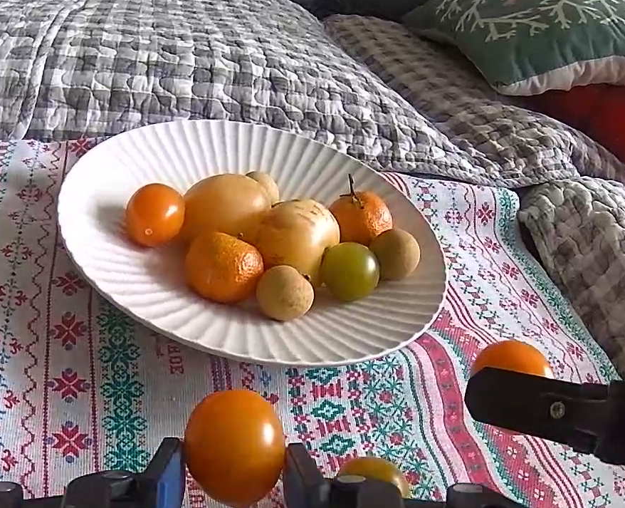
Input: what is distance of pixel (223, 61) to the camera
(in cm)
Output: 41.9 centimetres
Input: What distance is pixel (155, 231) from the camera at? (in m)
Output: 0.261 metres
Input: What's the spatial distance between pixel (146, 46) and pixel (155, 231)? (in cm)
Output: 22.5 centimetres
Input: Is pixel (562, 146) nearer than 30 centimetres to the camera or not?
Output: no
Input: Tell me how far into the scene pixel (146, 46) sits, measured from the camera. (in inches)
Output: 15.9 inches
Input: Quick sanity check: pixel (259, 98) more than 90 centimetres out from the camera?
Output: no
